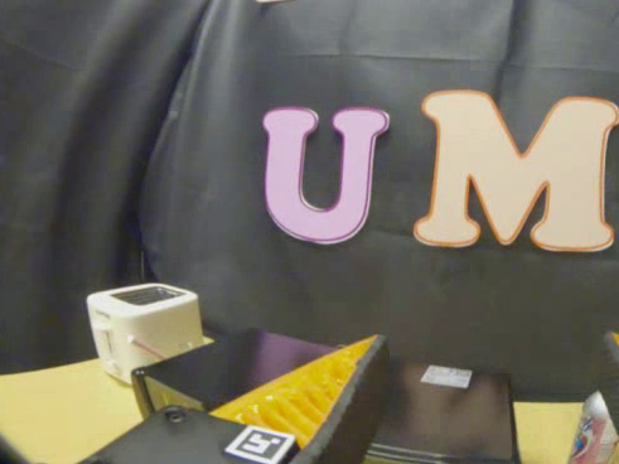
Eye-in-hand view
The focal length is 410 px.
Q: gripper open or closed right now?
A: Open, fingers spread wide apart
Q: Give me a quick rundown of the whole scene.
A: A white toaster sits at the left of a yellow tabletop, with dark, glossy flat-topped items in the middle and part of a pink, white and blue package at the right edge. Behind it hangs a black cloth with a purple letter U and a peach letter M on it. A black gripper finger with a ribbed yellow-orange inner pad reaches in from the bottom, and a bit of the other finger shows at the right.
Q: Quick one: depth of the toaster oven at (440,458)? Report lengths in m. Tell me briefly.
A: Its depth is about 0.261 m.
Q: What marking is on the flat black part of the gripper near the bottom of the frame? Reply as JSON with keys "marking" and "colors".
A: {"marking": "square fiducial tag", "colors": ["black", "white"]}
